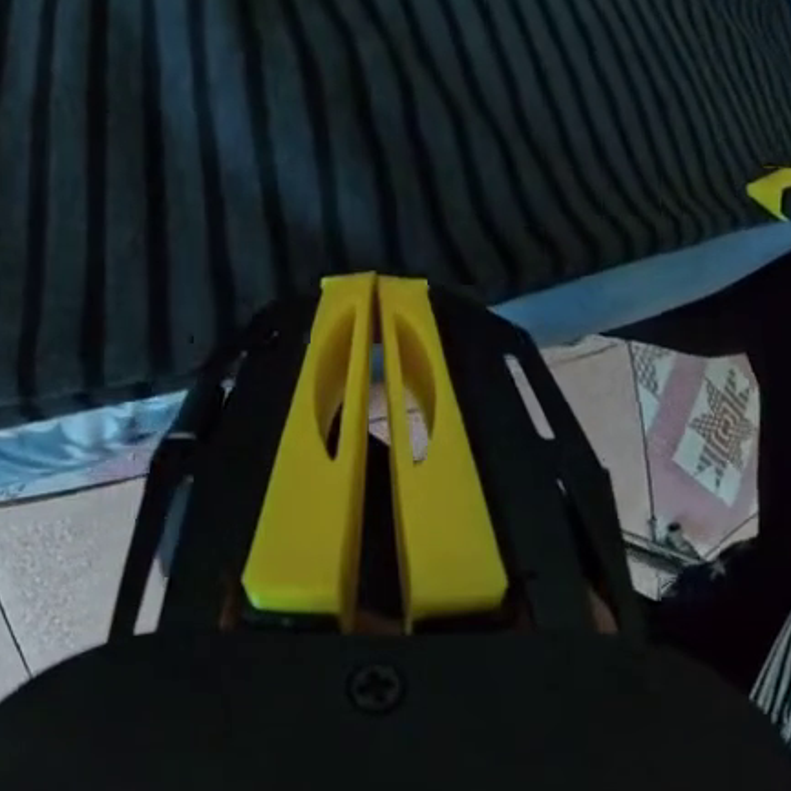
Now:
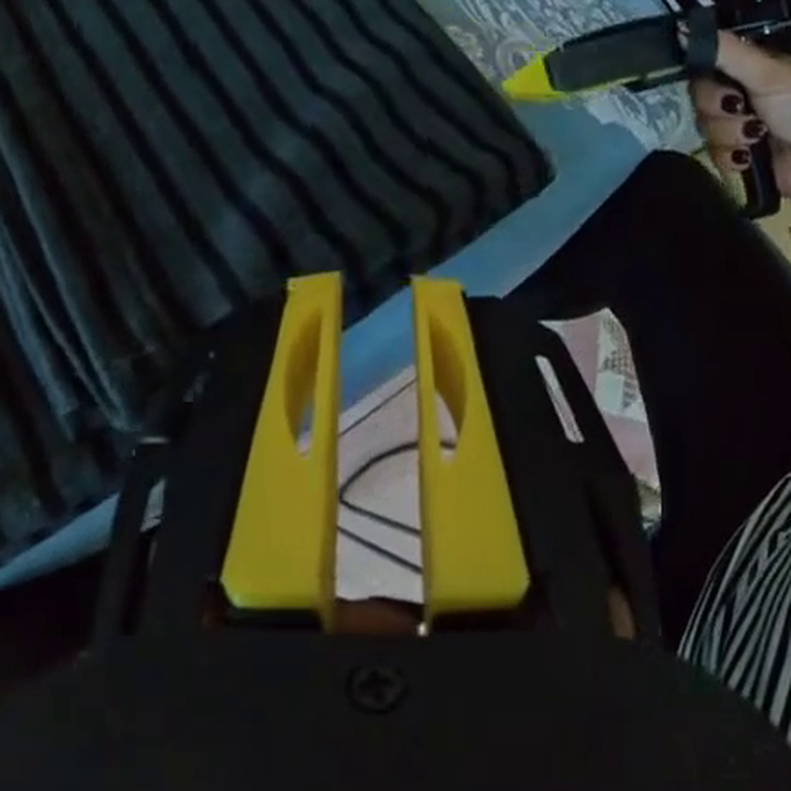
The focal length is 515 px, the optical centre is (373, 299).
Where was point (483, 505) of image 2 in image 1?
moved
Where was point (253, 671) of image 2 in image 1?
on the gripper
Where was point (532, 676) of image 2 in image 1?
on the gripper
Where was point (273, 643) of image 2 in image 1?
on the gripper
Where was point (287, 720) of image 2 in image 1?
on the gripper
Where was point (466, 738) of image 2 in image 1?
on the gripper
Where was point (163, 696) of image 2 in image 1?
on the gripper
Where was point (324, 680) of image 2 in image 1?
on the gripper
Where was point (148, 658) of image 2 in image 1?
on the gripper
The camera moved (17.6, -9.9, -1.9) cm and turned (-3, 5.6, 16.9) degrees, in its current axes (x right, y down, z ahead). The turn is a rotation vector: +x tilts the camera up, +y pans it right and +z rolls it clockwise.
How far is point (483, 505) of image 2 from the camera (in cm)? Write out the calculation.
In image 1: it moved, so can't triangulate
Estimated depth: about 7.3 cm
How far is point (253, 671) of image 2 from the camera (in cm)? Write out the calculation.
In image 1: it moves with the camera, so can't triangulate
Estimated depth: about 4.8 cm
